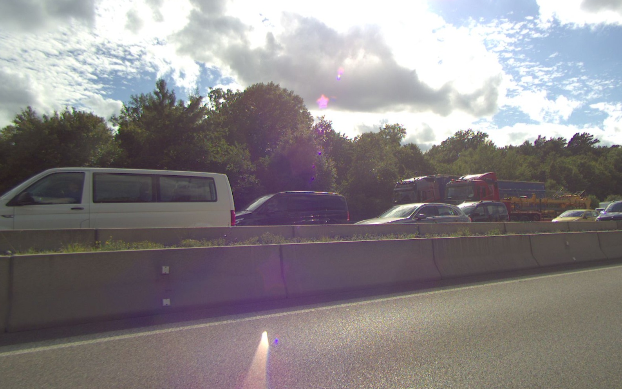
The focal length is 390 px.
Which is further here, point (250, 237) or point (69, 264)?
point (250, 237)

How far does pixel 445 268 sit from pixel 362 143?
4073 centimetres

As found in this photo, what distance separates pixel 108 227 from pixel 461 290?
585cm

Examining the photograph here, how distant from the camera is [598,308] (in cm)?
576

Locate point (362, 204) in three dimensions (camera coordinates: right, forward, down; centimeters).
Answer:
(583, 4366, 104)

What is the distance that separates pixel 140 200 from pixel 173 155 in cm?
3460

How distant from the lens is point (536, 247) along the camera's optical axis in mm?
10014

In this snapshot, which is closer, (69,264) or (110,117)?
(69,264)

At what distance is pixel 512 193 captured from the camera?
27316 mm

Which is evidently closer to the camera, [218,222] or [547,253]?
[218,222]

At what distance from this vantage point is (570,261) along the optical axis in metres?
10.2

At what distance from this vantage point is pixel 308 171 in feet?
128

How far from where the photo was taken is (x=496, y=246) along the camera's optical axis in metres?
9.18

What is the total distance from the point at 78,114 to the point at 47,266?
31.8m

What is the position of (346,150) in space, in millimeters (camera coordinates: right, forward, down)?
(5533, 59777, -6551)

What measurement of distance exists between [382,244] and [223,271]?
3.19 meters

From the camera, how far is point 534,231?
10011mm

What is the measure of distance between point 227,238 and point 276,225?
1521 mm

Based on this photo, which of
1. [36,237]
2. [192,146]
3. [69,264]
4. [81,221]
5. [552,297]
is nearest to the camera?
[69,264]

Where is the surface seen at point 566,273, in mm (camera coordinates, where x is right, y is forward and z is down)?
(5590, 8487, 1657)

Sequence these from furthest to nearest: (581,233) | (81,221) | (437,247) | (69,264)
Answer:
(581,233), (437,247), (81,221), (69,264)

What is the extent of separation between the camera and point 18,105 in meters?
29.6

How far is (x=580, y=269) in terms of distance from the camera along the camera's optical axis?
9.10 m
